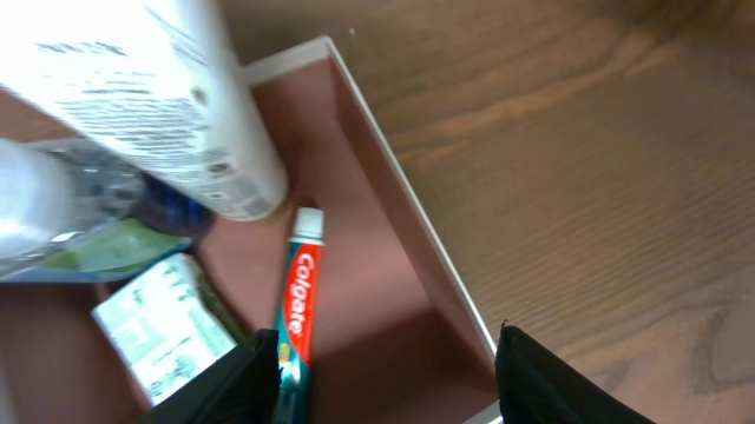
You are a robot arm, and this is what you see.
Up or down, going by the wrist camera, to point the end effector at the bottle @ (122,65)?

For the fingers to point right at the bottle @ (122,65), the wrist-cam view says move up.

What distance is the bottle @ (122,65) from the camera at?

The depth at the bottle @ (122,65) is 94 mm.

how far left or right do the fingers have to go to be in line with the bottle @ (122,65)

I need to move sideways to line up with the bottle @ (122,65), and the move is 63 mm left.

